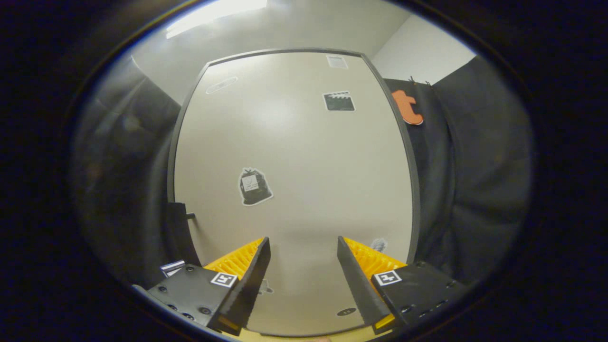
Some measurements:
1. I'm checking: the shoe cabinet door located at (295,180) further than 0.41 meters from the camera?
no
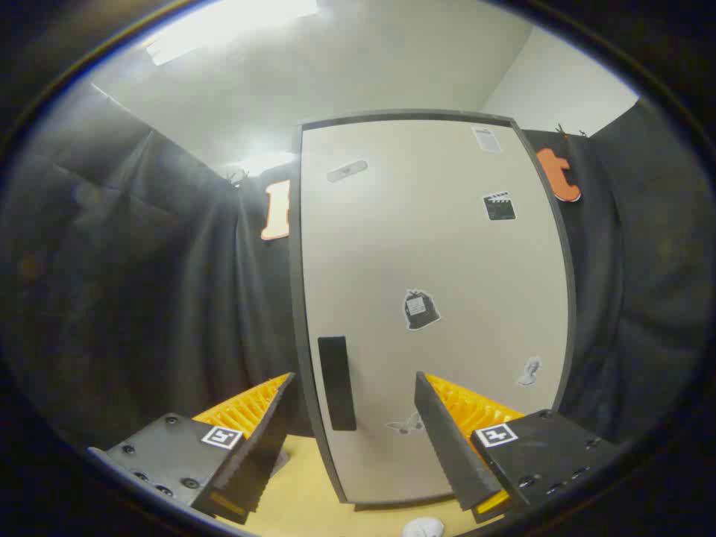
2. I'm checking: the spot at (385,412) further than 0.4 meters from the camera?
no
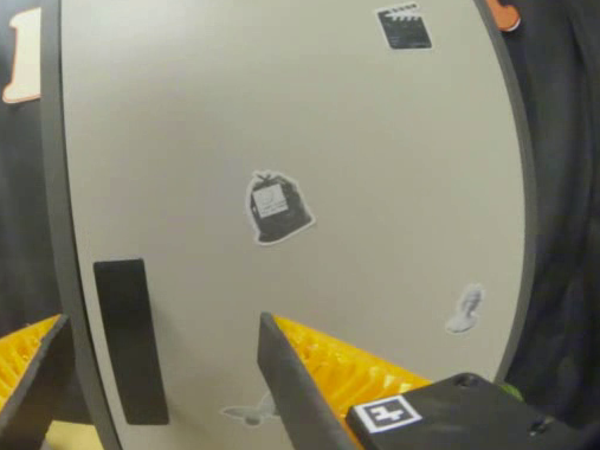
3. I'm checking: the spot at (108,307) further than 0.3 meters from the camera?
no
